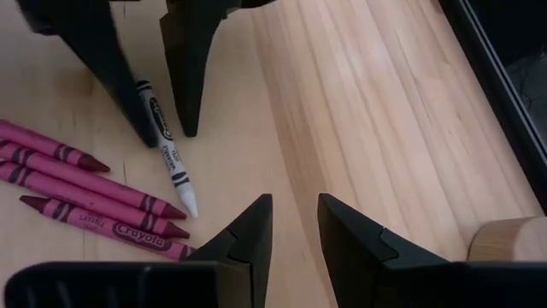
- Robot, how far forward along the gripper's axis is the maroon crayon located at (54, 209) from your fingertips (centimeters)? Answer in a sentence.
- Depth-wise, along the approach, the maroon crayon located at (54, 209) lies in front of the fingers by 1.3 centimetres.
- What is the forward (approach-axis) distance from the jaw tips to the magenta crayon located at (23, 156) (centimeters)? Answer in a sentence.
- The magenta crayon located at (23, 156) lies ahead of the gripper tips, along the gripper axis, by 2.4 centimetres.
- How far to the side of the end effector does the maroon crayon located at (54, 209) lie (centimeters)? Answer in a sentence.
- Compared with the fingertips, the maroon crayon located at (54, 209) sits off to the side by 11.1 centimetres to the left.
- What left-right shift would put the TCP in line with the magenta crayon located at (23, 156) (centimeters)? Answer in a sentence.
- The side-to-side move that centers the gripper on the magenta crayon located at (23, 156) is 12.7 centimetres to the left.
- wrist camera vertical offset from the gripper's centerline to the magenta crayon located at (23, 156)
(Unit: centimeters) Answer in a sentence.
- Relative to where the jaws point in the wrist view, the magenta crayon located at (23, 156) is 0.9 centimetres up.
